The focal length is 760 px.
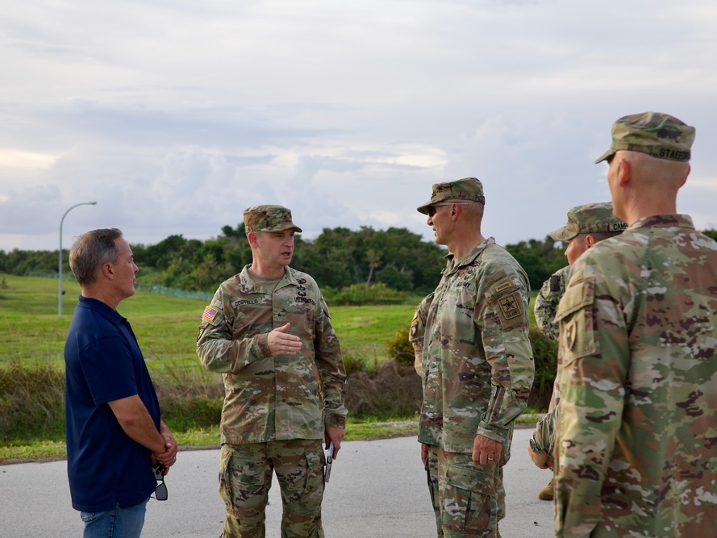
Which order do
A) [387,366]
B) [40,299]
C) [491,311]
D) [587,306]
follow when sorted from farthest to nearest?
[40,299] → [387,366] → [491,311] → [587,306]

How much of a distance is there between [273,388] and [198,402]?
22.2 feet

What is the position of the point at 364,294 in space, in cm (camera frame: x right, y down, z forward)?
(24, 108, 3253)

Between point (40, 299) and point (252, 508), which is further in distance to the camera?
point (40, 299)

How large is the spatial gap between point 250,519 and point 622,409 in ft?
9.20

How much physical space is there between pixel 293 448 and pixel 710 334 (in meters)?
2.77

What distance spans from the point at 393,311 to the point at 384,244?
12.3 m

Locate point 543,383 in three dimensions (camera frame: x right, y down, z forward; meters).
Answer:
(3.02, 1.88, 12.38)

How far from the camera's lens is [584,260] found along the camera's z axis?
253 centimetres

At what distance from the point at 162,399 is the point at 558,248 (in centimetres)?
2384

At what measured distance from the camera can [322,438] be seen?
15.6 feet

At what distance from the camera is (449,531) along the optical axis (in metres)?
3.99

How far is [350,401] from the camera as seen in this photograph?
38.9 feet

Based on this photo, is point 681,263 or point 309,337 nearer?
point 681,263

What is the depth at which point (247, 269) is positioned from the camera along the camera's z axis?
16.4ft

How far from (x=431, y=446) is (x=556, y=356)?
861cm

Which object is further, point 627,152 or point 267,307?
point 267,307

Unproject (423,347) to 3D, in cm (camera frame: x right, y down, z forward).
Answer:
(41, 49, 476)

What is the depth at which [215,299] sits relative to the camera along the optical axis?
490 cm

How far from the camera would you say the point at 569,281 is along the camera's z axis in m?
2.56

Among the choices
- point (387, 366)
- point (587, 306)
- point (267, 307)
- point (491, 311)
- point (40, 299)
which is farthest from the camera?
point (40, 299)

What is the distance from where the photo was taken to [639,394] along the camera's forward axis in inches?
97.2

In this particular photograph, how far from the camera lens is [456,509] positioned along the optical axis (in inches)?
157
